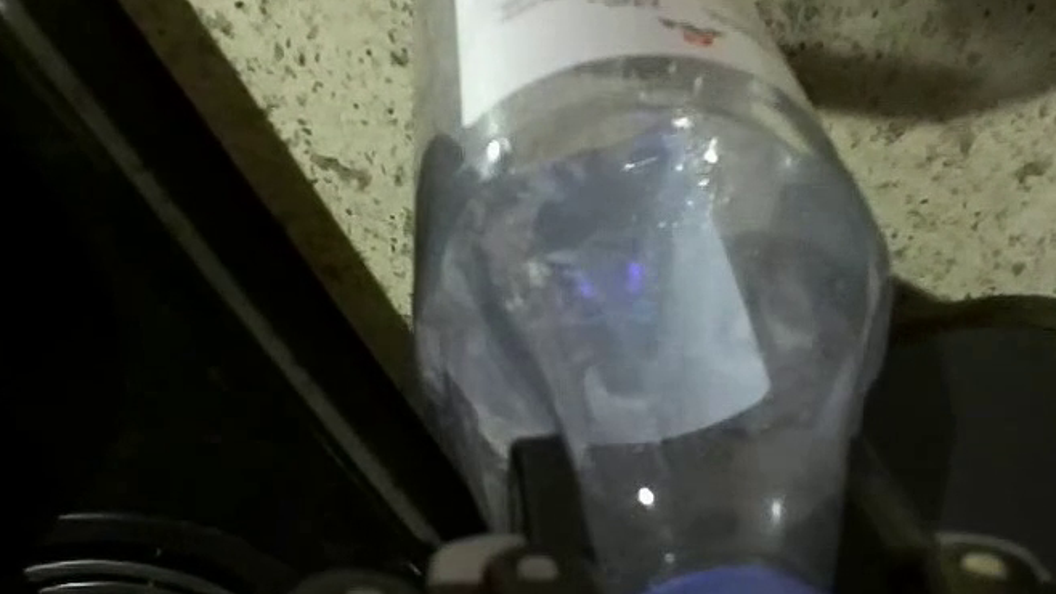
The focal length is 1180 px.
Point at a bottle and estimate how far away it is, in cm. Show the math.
Location: (652, 286)
Edge pixels: (414, 300), (888, 303)
Size in the image = sqrt((888 - 414)^2 + (303 - 300)^2) = 474 px
Physical size ≈ 7.1 cm
Distance from the camera = focal length * physical size / size in the image = 1180 * 7.1 / 474 = 17.7 cm
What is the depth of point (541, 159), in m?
0.18
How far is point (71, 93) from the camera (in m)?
0.33
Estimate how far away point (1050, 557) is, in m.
0.36
